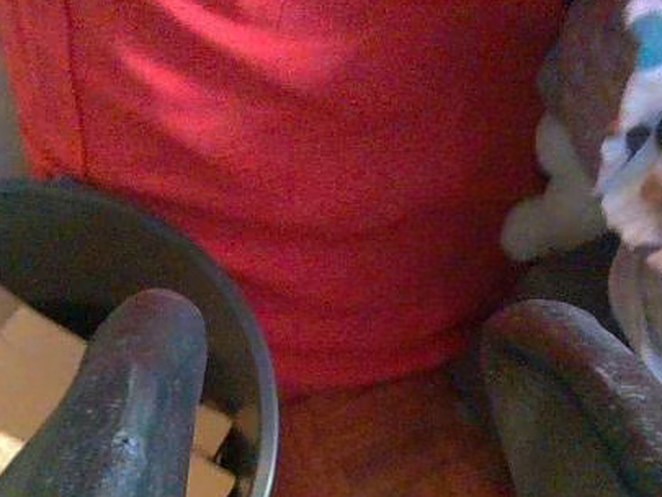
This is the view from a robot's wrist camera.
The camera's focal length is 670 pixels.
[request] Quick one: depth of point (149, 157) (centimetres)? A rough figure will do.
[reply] The camera sees point (149, 157) at a depth of 38 centimetres.
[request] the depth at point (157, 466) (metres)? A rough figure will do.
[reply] From the lens, point (157, 466) is about 0.07 metres away.
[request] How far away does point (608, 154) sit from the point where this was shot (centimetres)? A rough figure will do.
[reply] Along the camera's viewing axis, point (608, 154) is 37 centimetres out.
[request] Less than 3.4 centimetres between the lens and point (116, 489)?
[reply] No.
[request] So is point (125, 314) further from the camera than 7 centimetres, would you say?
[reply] Yes.
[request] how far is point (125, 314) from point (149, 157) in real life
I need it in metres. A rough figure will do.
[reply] The real-world distance between point (149, 157) and point (125, 314) is approximately 0.31 metres.
